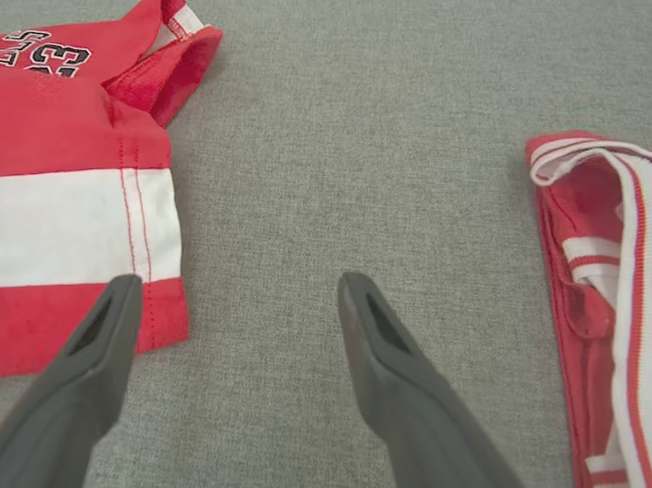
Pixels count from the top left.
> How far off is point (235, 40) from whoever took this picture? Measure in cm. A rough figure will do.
26
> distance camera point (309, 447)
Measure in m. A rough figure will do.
0.16
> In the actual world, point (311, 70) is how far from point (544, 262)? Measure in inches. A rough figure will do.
5
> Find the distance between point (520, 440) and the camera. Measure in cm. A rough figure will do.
16
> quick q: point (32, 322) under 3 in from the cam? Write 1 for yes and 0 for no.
0
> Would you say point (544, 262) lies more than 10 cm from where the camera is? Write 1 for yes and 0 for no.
1
